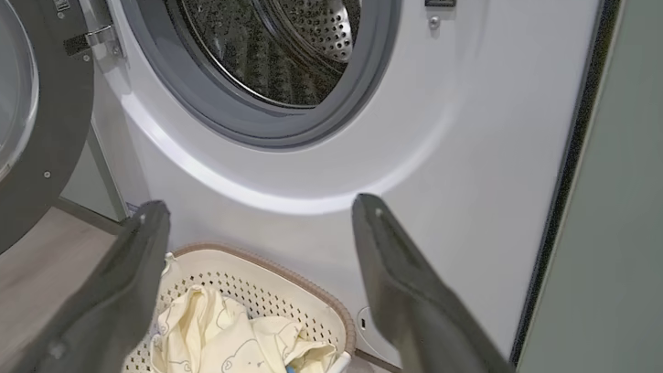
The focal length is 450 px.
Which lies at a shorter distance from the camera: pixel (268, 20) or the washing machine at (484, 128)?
the washing machine at (484, 128)
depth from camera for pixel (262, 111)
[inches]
20.0 inches
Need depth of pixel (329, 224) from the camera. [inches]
19.7 inches
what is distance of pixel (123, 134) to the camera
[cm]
60.9 centimetres
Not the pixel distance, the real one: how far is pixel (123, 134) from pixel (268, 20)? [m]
0.302 metres
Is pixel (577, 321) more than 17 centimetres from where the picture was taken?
yes
